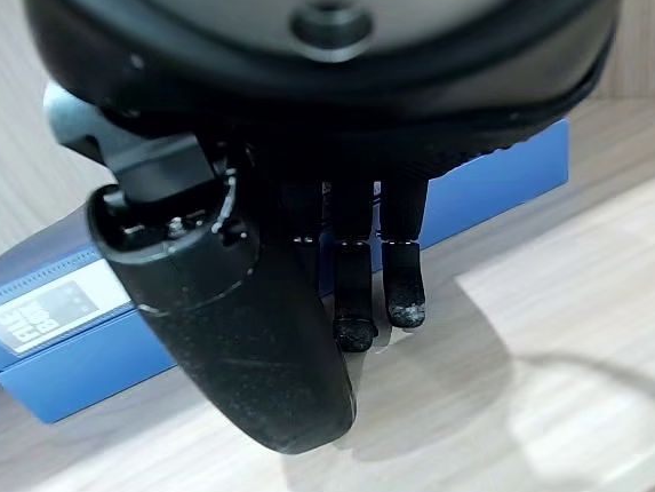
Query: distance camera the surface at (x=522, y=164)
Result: about 18.2 cm
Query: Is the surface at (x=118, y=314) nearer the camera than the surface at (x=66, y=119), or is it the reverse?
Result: the surface at (x=66, y=119)
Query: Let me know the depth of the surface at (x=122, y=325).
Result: about 16.2 cm
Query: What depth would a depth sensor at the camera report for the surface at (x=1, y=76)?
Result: about 32.1 cm
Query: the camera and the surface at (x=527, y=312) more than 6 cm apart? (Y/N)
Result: Y
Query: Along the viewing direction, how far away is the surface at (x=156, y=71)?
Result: about 4.9 cm
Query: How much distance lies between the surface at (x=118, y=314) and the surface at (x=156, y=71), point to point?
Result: about 14.4 cm
